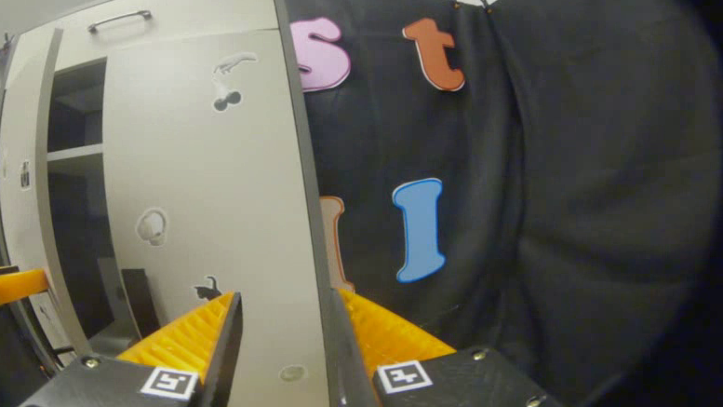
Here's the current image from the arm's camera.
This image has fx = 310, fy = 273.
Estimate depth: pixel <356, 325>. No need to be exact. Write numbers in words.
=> One hundred nineteen millimetres
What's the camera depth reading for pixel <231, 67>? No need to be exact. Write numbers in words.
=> Three hundred twenty-eight millimetres
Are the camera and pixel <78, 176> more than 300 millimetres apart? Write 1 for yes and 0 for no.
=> 1
